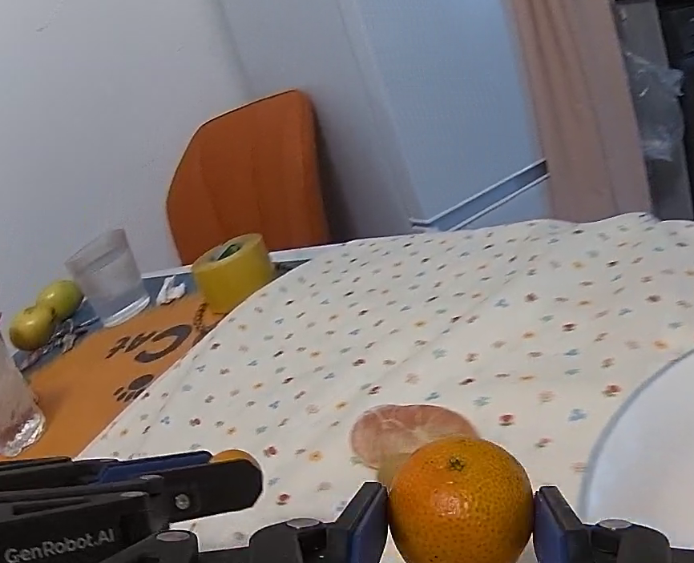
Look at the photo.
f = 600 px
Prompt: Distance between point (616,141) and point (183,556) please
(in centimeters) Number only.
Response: 127.5

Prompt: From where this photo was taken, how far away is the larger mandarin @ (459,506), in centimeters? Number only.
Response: 11.8

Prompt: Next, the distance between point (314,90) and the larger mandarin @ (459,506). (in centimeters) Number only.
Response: 111.4

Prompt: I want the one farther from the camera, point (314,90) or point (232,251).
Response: point (314,90)

